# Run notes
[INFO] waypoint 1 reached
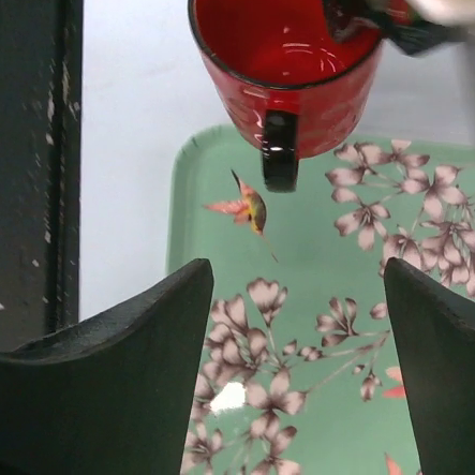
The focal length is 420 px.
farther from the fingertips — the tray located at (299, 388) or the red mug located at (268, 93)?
The tray
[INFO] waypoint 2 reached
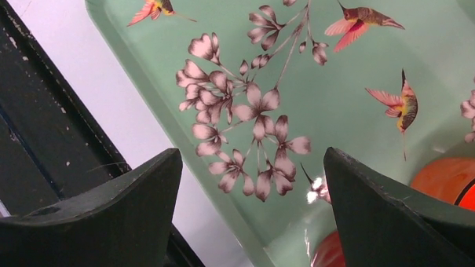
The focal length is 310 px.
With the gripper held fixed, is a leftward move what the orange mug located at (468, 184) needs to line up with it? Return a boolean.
True
